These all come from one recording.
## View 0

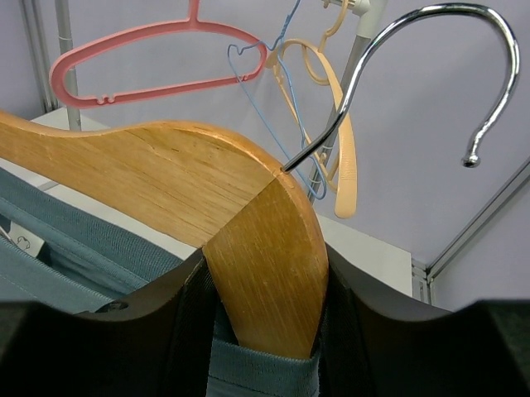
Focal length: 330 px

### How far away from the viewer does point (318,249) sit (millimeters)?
106

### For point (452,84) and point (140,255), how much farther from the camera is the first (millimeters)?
461

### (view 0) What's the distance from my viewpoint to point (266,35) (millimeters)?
671

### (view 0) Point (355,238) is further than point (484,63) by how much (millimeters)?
272

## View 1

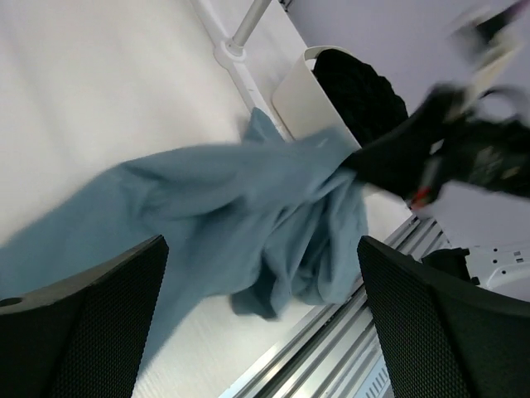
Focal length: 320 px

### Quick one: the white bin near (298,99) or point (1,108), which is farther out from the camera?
white bin near (298,99)

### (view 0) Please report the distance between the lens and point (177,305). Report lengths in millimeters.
80

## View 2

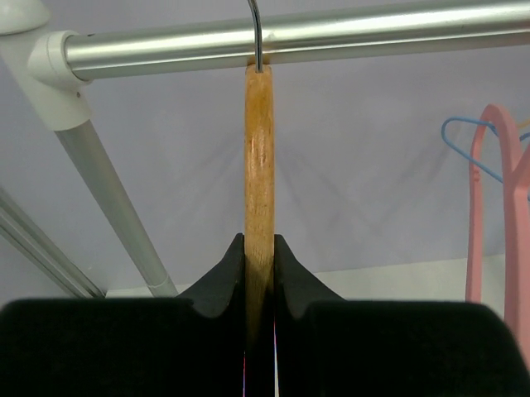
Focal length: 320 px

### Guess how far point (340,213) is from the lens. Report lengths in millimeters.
510

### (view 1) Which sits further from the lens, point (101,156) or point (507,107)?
point (507,107)

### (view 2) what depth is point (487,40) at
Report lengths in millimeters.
122

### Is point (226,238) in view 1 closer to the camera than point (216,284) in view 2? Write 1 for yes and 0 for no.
0

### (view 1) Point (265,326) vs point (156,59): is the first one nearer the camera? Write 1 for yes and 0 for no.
1

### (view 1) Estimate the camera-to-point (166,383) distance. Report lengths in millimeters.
333

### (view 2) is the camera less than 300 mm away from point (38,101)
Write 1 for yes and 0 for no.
1

